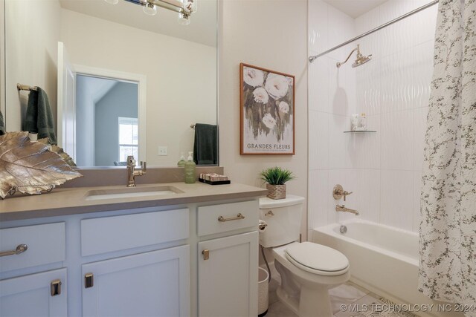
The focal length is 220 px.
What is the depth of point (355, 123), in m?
2.309
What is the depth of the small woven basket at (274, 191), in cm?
165.2
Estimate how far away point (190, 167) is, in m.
1.403
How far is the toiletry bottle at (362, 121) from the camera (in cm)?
228.9
